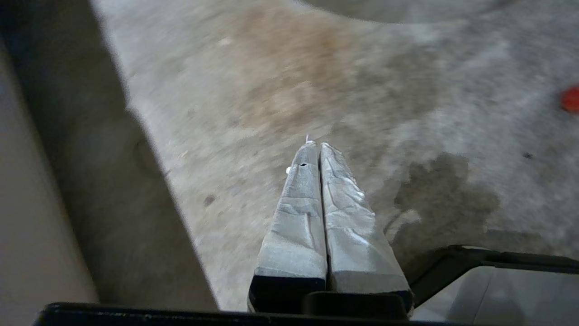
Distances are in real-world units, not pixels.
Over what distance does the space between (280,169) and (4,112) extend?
1.526ft

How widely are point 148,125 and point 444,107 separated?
0.635 meters

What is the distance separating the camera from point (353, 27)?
0.622 m

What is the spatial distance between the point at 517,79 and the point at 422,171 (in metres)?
0.280

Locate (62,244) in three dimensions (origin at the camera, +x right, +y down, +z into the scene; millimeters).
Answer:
(-364, 121, 462)

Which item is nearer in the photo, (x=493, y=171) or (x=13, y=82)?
(x=13, y=82)

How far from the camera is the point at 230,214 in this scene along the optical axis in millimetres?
624

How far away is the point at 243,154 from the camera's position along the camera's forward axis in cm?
62.5

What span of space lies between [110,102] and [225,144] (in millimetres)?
270

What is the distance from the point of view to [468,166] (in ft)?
2.007

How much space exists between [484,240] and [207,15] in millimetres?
760

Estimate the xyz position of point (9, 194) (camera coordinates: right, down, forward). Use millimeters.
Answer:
(-394, 36, 407)

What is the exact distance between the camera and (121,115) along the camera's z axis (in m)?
0.634

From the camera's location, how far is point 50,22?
642 millimetres

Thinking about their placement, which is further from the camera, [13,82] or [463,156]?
[463,156]

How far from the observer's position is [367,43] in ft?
2.037

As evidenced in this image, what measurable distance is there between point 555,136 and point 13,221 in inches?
38.05

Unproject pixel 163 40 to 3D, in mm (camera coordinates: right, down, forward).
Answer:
(-276, -280, 634)

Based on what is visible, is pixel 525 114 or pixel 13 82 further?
pixel 525 114

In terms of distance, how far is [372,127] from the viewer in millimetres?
618

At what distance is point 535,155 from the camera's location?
608 millimetres
